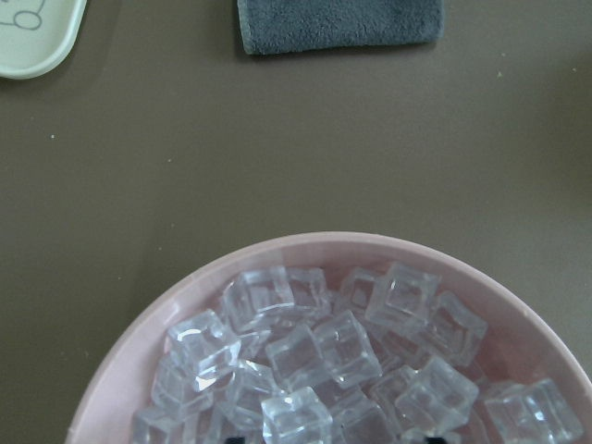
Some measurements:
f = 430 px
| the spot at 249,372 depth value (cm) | 19.5 |
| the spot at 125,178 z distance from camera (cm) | 26.3 |
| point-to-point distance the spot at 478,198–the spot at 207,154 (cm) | 16.7 |
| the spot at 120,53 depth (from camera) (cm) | 27.2 |
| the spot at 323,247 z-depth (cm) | 16.6 |
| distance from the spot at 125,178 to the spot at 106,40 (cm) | 9.2 |
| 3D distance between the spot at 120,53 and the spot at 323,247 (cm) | 19.9 |
